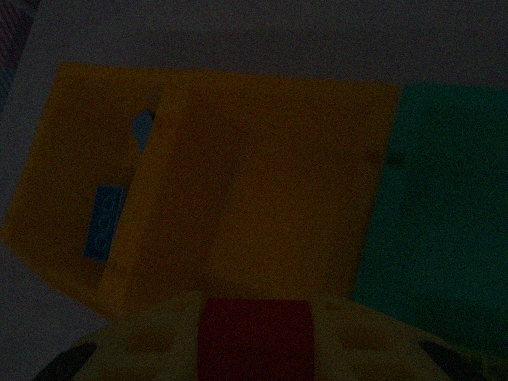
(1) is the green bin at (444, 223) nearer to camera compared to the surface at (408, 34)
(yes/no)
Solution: Yes
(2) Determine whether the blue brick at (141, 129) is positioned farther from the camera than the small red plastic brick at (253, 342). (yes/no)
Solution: Yes
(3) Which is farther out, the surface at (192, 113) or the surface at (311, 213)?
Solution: The surface at (311, 213)
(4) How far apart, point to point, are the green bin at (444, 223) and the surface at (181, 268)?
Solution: 16.7 cm
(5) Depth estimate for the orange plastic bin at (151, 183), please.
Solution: 17.7 cm
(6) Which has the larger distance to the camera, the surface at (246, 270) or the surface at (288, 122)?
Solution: The surface at (246, 270)
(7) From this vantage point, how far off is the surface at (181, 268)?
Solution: 21.2 cm
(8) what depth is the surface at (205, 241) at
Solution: 23.0 cm
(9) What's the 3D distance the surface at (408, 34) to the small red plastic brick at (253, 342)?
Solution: 23.1 cm
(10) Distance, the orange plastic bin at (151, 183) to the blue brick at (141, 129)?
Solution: 9.1 cm
